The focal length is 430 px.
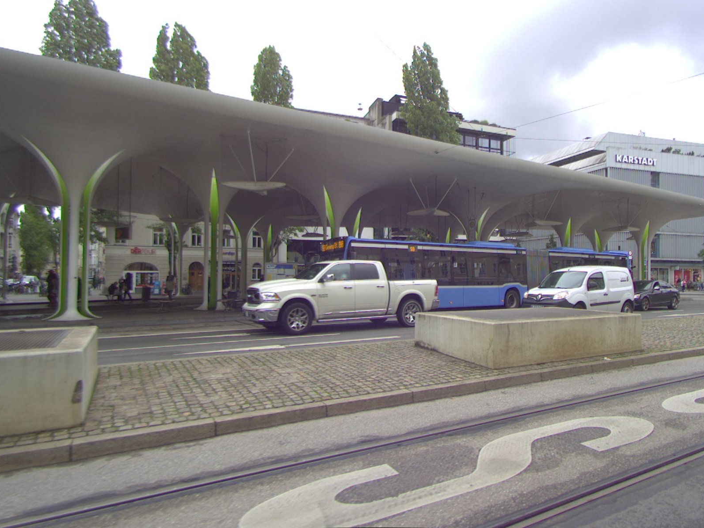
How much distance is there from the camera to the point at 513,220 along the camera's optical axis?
4114cm

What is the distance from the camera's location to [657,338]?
8611 millimetres

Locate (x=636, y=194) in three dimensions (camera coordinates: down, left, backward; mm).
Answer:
(-4444, -18938, -27595)

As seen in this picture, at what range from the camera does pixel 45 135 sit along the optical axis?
1419 centimetres

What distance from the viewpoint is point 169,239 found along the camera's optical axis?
143 feet

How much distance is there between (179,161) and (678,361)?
19042 millimetres

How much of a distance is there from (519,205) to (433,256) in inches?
599

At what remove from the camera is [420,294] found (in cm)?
1296

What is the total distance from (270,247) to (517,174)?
25.9 metres

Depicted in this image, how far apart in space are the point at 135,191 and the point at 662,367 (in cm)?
3380

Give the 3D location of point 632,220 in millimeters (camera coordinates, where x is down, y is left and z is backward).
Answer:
(-3240, -21761, -32235)

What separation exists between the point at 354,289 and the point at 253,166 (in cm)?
1095

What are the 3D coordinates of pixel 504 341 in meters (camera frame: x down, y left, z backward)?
(1.09, -2.25, -6.21)

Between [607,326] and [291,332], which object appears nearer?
[607,326]

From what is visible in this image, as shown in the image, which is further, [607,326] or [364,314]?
[364,314]

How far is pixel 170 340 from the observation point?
9580mm

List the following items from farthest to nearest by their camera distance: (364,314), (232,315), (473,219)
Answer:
(473,219), (232,315), (364,314)

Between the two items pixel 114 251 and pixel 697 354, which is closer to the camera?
pixel 697 354

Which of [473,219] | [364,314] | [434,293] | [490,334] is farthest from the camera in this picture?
[473,219]

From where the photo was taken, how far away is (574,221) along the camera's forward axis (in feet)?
110

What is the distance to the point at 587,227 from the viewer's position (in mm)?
37798

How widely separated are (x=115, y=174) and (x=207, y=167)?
1367cm

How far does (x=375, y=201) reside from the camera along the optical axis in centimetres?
2917
